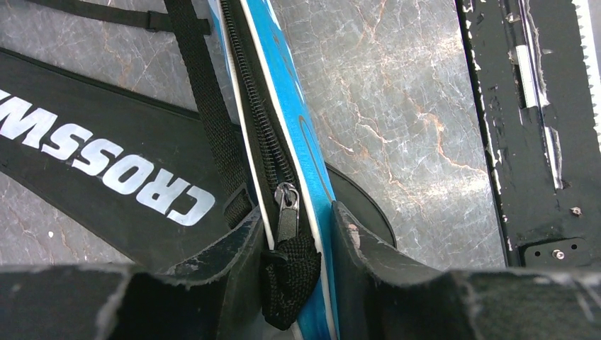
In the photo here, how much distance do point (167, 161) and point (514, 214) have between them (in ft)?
1.351

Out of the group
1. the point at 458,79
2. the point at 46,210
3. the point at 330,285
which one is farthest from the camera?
the point at 46,210

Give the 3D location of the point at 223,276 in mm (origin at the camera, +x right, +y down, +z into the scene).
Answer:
(-18, 23, 67)

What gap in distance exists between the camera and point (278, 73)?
151 millimetres

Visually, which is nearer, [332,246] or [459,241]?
[332,246]

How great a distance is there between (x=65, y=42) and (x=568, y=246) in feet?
2.108

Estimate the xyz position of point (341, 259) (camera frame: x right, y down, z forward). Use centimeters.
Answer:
(1.1, 2.7, 9.4)

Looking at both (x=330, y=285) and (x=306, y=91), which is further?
(x=306, y=91)

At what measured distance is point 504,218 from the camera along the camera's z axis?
35.6 cm

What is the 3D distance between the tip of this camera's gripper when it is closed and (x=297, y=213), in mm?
23

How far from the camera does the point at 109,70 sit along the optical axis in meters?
0.375

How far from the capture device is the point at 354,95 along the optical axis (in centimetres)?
35.8

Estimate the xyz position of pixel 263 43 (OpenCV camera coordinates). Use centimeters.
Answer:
(-2.1, -6.3, 15.1)

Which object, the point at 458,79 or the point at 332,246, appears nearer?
the point at 332,246

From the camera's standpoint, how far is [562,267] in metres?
0.346

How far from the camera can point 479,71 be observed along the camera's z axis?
0.346 metres

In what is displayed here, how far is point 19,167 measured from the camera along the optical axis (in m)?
0.368

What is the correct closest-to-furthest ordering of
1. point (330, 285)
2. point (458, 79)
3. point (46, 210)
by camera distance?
point (330, 285)
point (458, 79)
point (46, 210)

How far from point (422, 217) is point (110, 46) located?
429 mm

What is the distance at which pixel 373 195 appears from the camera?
1.197 ft

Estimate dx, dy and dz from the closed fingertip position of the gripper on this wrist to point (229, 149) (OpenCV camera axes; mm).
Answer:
(-39, -30, 18)

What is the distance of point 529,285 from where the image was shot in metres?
0.033

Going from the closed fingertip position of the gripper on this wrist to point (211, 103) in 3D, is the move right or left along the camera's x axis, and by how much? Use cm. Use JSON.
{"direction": "left", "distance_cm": 5.2}

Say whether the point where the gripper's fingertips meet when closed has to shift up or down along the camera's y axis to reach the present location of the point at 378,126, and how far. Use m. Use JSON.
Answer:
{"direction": "up", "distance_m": 0.070}

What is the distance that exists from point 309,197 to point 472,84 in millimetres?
309

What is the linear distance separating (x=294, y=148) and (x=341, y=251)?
0.189 ft

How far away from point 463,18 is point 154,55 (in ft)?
1.193
